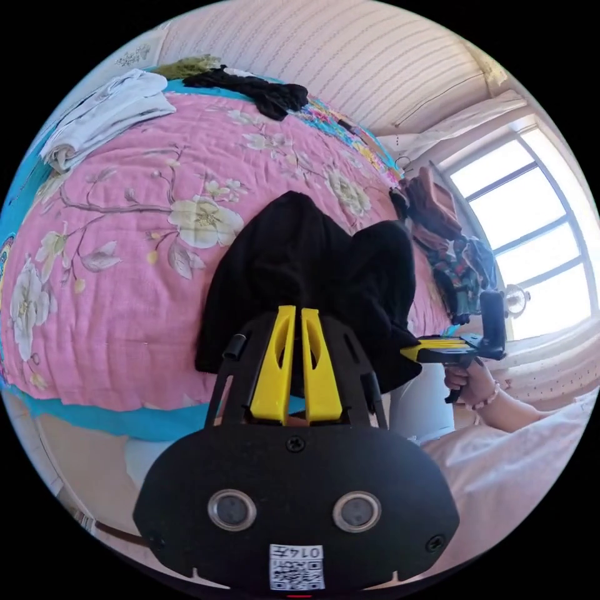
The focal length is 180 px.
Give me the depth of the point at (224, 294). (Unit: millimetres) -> 180 mm.
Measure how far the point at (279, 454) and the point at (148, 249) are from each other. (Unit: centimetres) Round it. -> 22 cm.
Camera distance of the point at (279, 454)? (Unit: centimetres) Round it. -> 4 cm.
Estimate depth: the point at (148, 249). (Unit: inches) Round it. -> 6 in.
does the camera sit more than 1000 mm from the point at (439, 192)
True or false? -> False.
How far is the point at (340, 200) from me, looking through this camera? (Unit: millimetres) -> 384 mm.
